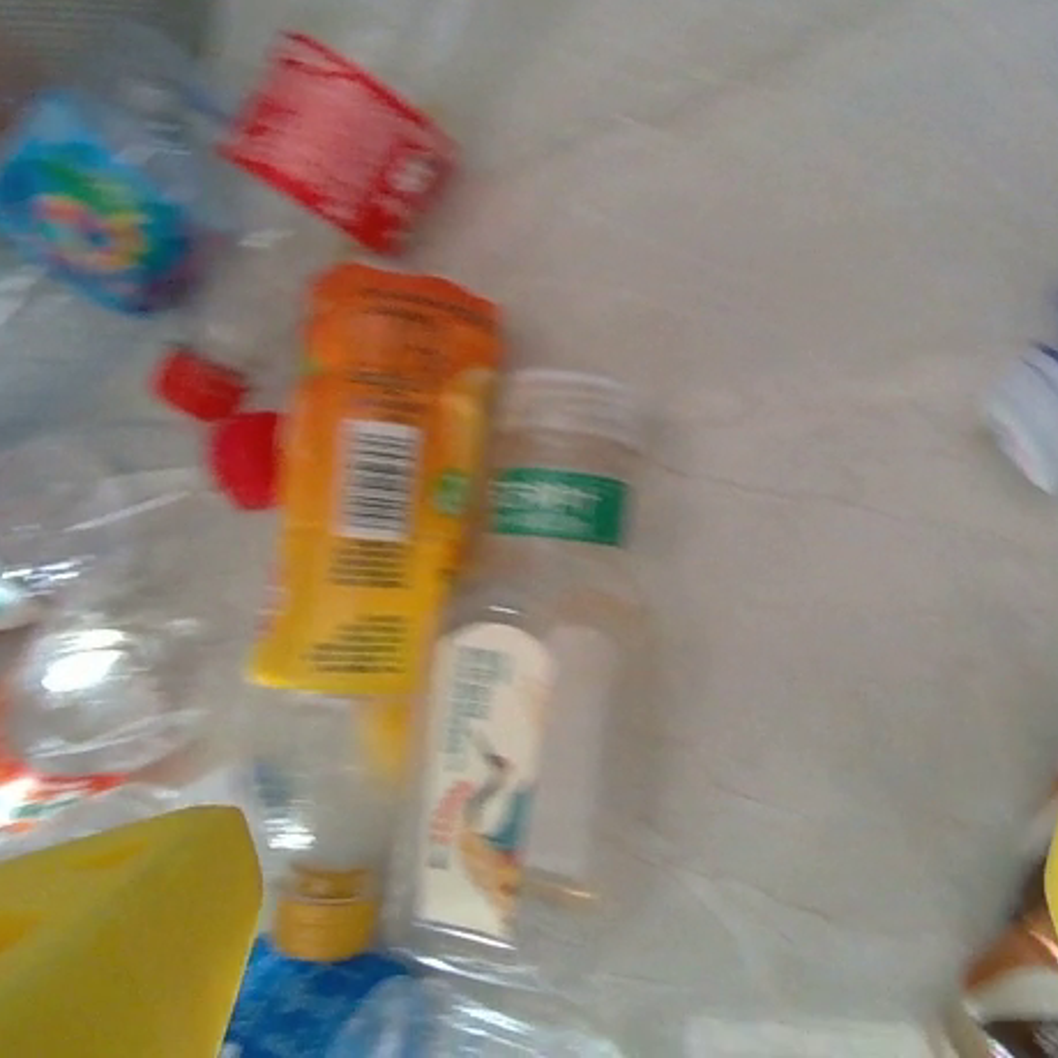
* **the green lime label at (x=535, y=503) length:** 4 centimeters
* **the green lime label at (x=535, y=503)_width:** 2 centimeters
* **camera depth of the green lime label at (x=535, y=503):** 25 centimeters
